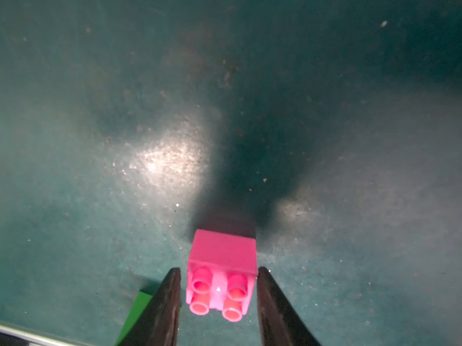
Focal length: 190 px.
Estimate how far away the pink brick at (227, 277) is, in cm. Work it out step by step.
True size ≈ 3.0 cm
Edges: (187, 270), (254, 282)
Size in pixels = √((254 - 187)² + (282 - 270)²) = 68 px
Distance from the camera = focal length · true size / size in pixels = 190 · 3.0 / 68 = 8.4 cm
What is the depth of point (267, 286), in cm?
7.8
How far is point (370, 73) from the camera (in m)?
0.066
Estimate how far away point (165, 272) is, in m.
0.125
